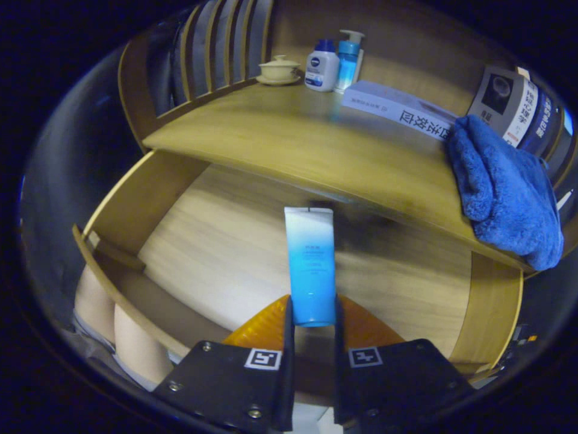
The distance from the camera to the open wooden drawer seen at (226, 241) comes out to 232 mm.
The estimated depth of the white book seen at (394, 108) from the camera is 195 mm.
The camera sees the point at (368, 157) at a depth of 154 mm.
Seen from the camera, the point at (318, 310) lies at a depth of 124 mm.
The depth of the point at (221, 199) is 268 mm.
